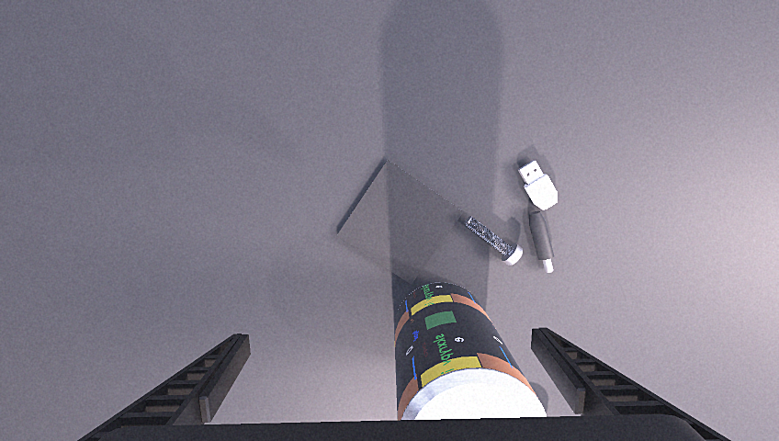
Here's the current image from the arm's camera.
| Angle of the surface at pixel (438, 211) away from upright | 90 deg |
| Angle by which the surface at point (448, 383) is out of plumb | 46 deg |
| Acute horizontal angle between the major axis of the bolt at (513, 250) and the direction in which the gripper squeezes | 38 deg |
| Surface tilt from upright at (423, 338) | 0 deg |
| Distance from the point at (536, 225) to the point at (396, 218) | 4 in |
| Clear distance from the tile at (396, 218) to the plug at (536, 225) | 2 in |
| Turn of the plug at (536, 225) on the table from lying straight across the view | 73 deg |
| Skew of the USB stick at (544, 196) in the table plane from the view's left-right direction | 58 deg |
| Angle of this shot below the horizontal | 80 deg |
